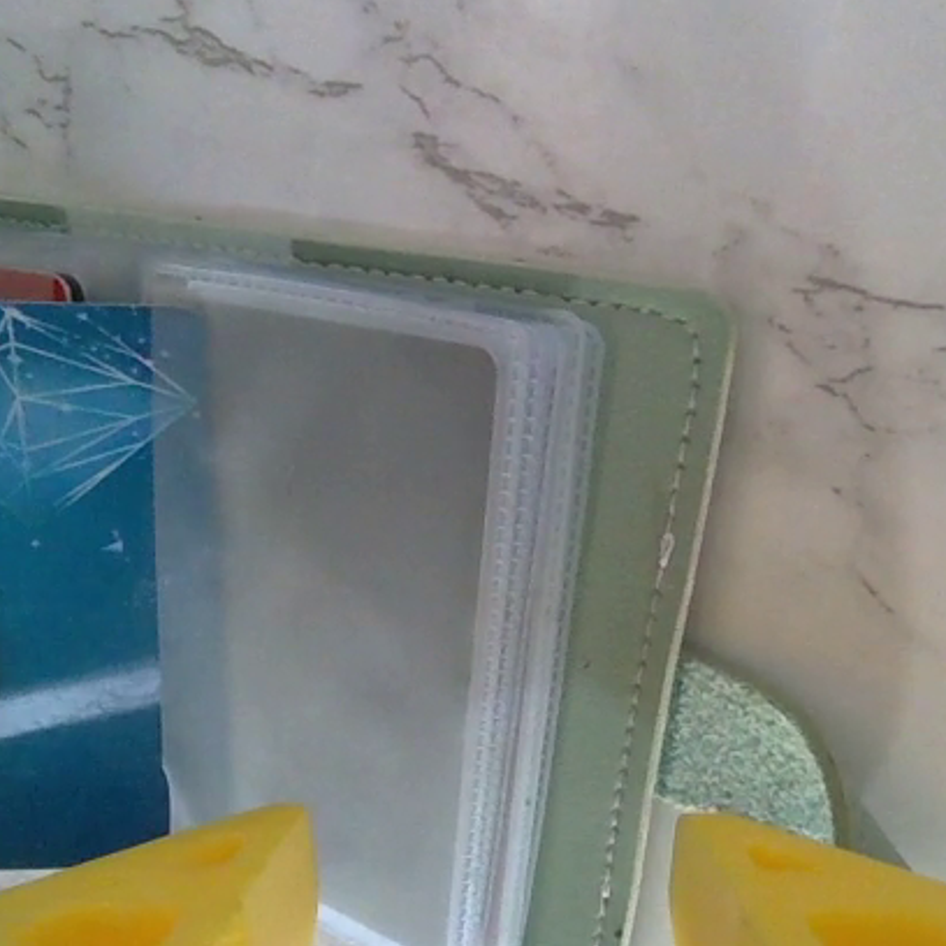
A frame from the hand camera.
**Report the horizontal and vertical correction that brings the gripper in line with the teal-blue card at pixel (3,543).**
6.7 cm to the left / 1.5 cm up

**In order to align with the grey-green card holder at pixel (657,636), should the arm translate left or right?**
right

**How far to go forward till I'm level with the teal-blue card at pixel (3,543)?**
4.0 cm

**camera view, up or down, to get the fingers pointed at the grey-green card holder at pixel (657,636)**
up

